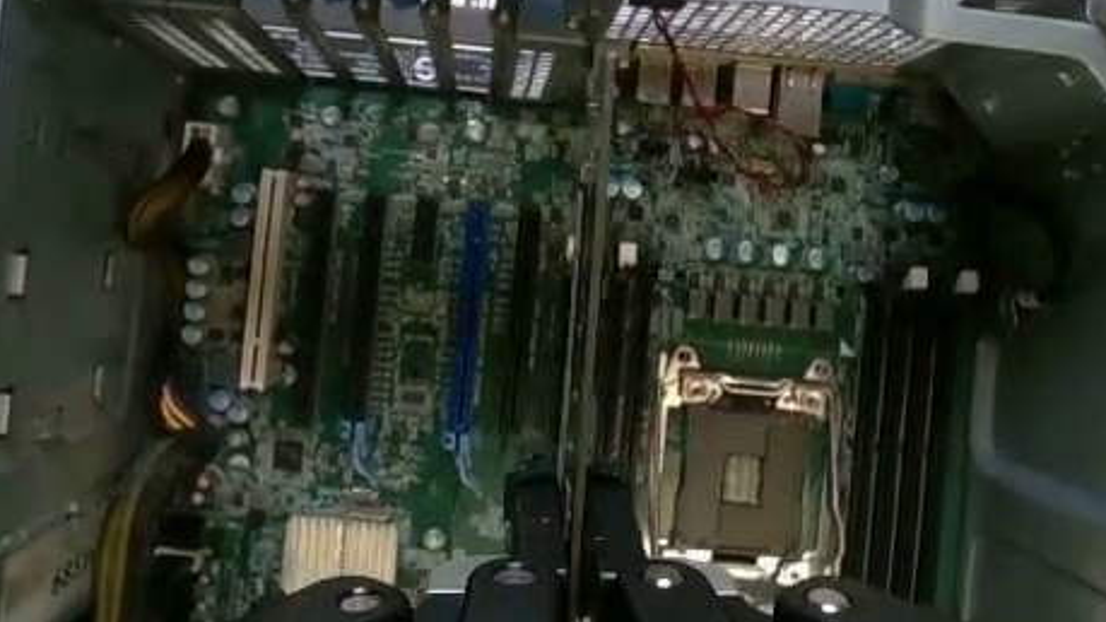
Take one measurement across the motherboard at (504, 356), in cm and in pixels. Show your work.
Actual size ≈ 27.4 cm
Endpoints: (177, 355), (859, 358)
Size in the image = √((859 - 177)² + (358 - 355)²) = 682 px
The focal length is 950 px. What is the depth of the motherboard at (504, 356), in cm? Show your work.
Depth = focal length · actual size / size in the image = 950 · 27.4 / 682 = 38.2 cm
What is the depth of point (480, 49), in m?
0.304
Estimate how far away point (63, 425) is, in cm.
29.9
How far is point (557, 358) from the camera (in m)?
0.380
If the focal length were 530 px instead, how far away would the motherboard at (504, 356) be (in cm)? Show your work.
Depth = focal length · actual size / size in the image = 530 · 27.4 / 682 = 21.3 cm
